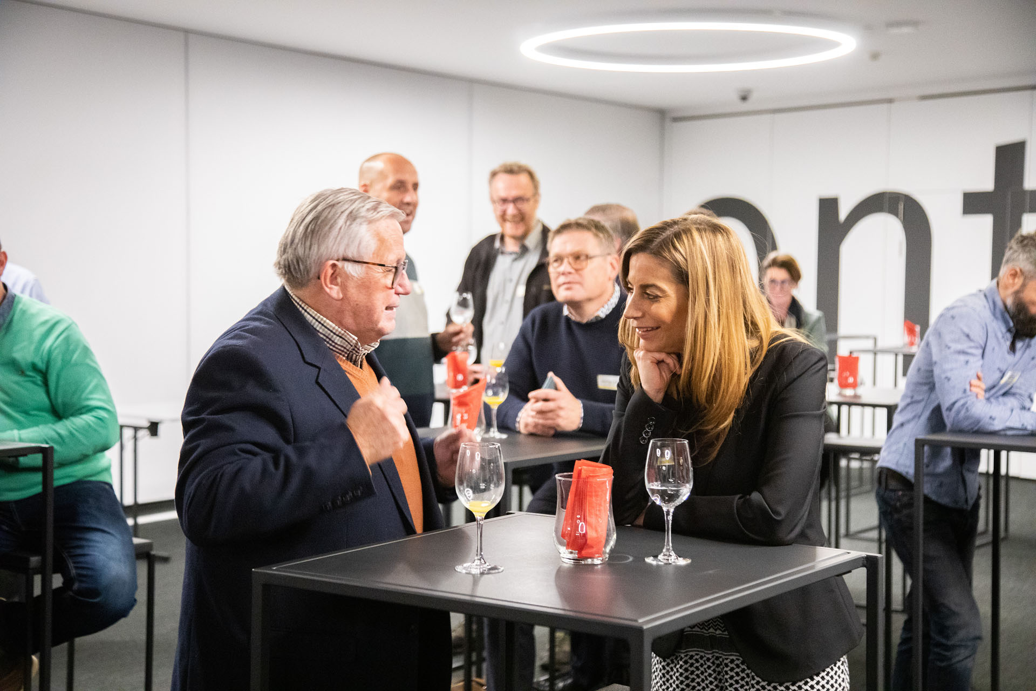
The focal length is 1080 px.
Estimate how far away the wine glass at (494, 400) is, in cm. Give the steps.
Endpoints: (498, 360), (493, 438)
Real size ≈ 25.1 cm
Apparent size = √((498 - 493)² + (438 - 360)²) = 78 px
Distance = focal length · real size / apparent size = 1080 · 25.1 / 78 = 347.5 cm
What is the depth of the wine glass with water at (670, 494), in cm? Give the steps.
Endpoints: (668, 438), (668, 564)
Real size ≈ 20.9 cm
Apparent size = 564 - 438 = 126 px
Distance = focal length · real size / apparent size = 1080 · 20.9 / 126 = 179.1 cm
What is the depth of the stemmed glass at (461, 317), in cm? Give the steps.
Endpoints: (463, 292), (467, 364)
Real size ≈ 29.9 cm
Apparent size = √((467 - 463)² + (364 - 292)²) = 72 px
Distance = focal length · real size / apparent size = 1080 · 29.9 / 72 = 448.5 cm
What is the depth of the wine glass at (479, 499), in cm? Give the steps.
Endpoints: (479, 442), (479, 574)
Real size ≈ 21.3 cm
Apparent size = 574 - 442 = 132 px
Distance = focal length · real size / apparent size = 1080 · 21.3 / 132 = 174.3 cm
